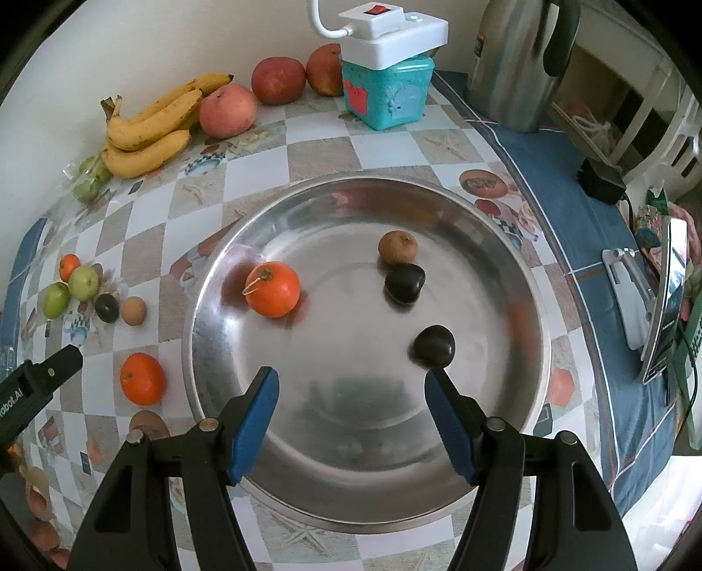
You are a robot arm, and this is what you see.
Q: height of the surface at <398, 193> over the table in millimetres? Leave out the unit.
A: 24
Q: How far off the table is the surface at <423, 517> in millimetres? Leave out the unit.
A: 33
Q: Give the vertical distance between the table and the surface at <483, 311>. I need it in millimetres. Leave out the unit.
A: 0
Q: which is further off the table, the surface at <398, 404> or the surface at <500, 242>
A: surface at <500, 242>
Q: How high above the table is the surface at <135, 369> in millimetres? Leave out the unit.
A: 28
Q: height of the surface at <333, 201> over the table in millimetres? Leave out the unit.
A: 19
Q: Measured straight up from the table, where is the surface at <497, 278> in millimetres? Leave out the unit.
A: 16
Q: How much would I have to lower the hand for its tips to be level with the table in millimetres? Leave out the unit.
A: 43
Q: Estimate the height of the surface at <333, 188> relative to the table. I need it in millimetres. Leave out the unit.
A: 28
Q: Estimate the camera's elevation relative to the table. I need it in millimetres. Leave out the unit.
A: 177
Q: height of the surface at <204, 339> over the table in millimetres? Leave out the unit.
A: 23
